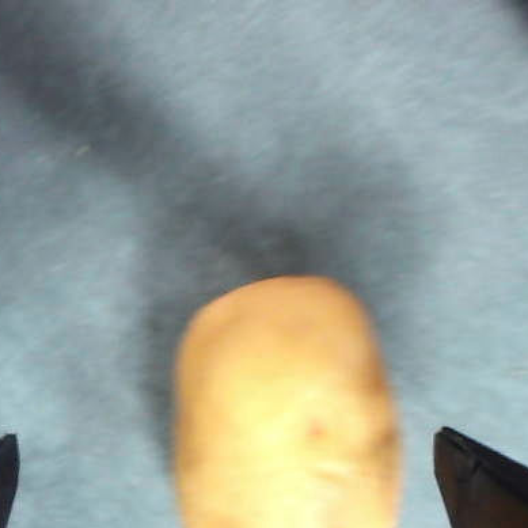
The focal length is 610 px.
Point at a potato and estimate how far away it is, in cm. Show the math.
Location: (287, 437)
Opposite edges: (174, 456), (401, 456)
Apparent size = 401 - 174 = 227 px
Real size: about 5.5 cm
Distance = focal length * real size / apparent size = 610 * 5.5 / 227 = 14.8 cm
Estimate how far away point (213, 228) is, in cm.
18.4
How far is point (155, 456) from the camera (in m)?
0.192
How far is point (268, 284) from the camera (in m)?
0.152
